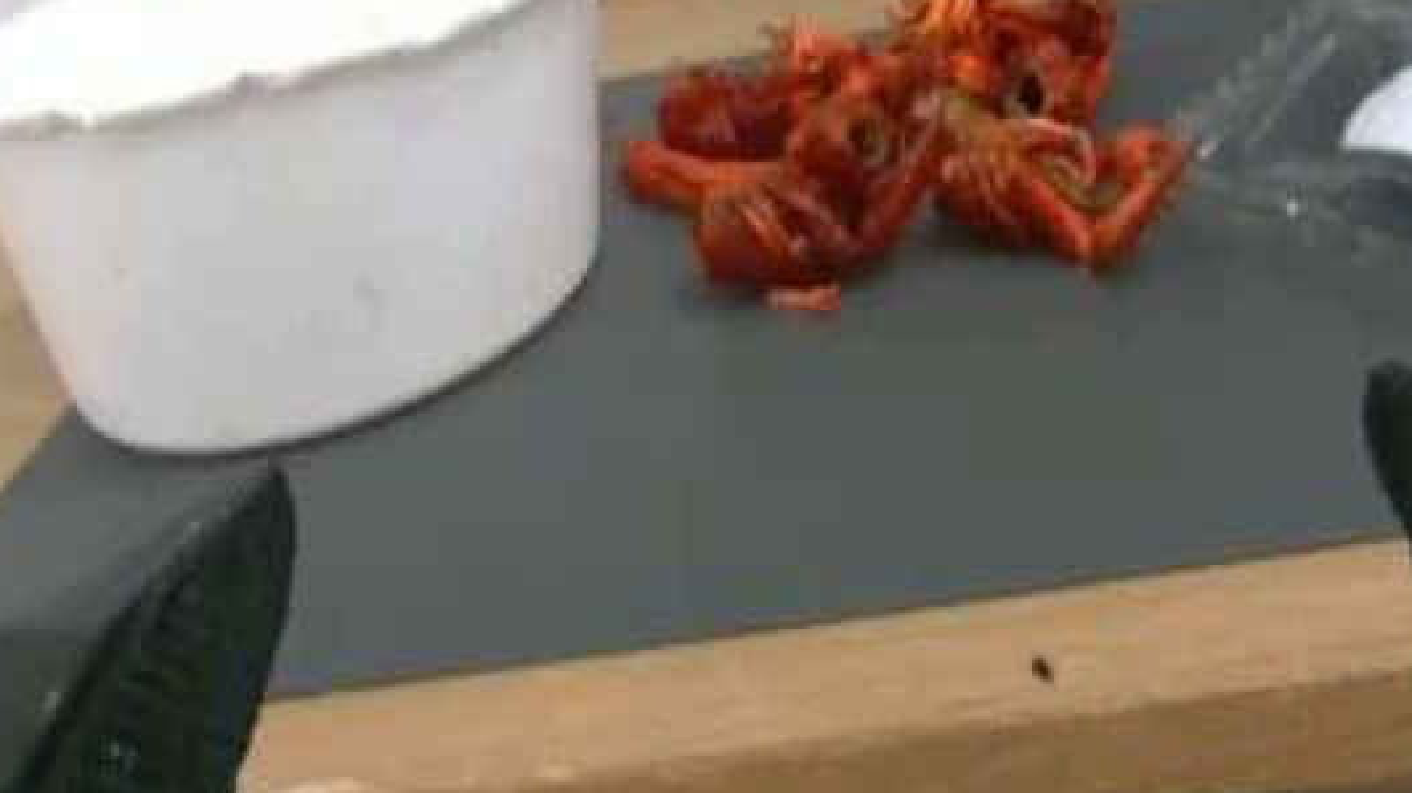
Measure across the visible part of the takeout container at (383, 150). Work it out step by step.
Real span ≈ 17.7 cm
Edge pixels: (13, 269), (592, 84)
Span in pixels = √((592 - 13)² + (269 - 84)²) = 608 px
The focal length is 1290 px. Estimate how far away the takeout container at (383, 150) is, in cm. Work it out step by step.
Depth = focal length × real span / span in pixels = 1290 × 17.7 / 608 = 37.6 cm
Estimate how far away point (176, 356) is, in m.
0.372
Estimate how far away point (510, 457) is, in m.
0.362
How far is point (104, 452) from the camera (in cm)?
40.3
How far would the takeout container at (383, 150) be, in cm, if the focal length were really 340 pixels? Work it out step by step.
Depth = focal length × real span / span in pixels = 340 × 17.7 / 608 = 9.9 cm
